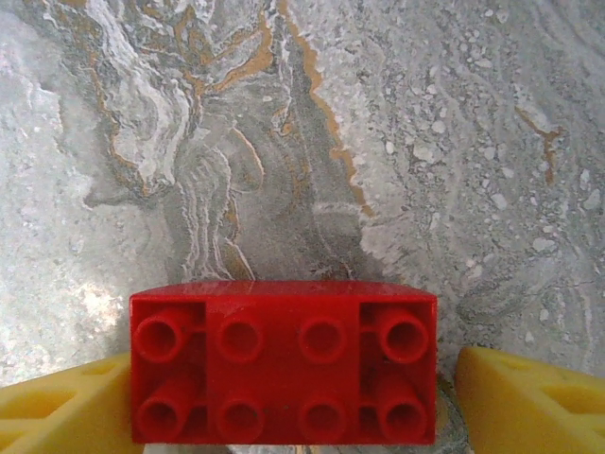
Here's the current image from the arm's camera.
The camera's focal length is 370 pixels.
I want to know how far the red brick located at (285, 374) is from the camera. 7.0 centimeters
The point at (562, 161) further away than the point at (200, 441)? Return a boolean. true
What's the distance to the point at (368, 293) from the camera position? 7.3 centimeters
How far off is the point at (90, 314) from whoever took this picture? 9.5 centimeters
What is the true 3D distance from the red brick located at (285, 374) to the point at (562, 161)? 8.6 centimeters
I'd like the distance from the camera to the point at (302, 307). 6.9 centimeters
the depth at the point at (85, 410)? 6.5 centimeters
